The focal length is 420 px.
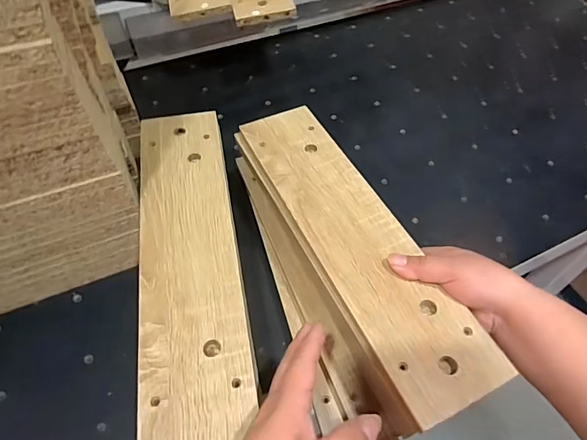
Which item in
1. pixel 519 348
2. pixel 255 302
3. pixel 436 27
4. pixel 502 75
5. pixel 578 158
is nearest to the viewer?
pixel 519 348

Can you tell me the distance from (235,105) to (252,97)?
0.120 feet

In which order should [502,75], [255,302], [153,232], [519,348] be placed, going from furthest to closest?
[502,75] > [255,302] > [153,232] > [519,348]

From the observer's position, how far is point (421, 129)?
0.654 m

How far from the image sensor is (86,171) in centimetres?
39.3

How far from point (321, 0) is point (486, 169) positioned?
0.434 meters

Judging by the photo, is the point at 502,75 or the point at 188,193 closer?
the point at 188,193

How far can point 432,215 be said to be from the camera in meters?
0.564

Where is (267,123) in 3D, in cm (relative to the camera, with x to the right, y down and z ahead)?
(-3.1, -11.9, 51.5)

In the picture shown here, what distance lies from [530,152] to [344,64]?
34.9cm

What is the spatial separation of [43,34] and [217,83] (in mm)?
444

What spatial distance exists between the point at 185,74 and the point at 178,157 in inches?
12.23

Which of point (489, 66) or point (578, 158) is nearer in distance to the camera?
point (578, 158)

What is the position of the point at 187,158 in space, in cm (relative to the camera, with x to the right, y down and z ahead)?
(-12.0, -7.0, 48.4)

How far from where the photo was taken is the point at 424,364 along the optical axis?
329 mm

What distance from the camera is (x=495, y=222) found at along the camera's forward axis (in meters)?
0.553

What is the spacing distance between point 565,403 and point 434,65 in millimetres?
619

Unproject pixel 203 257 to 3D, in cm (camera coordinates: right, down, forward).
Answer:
(-8.6, 3.5, 40.9)

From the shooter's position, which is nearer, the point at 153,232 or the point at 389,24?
the point at 153,232

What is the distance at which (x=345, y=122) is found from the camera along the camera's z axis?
66.2 cm

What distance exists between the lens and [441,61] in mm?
766

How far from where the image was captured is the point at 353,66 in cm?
75.0

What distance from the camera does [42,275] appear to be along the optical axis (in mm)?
459
